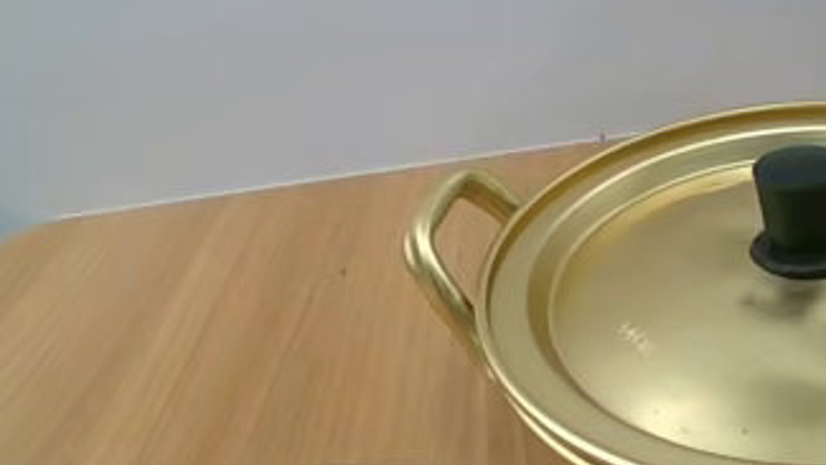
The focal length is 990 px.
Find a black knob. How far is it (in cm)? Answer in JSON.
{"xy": [809, 240], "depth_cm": 23.3}
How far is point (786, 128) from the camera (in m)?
0.30
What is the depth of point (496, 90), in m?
0.48
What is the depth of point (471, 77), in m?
0.48
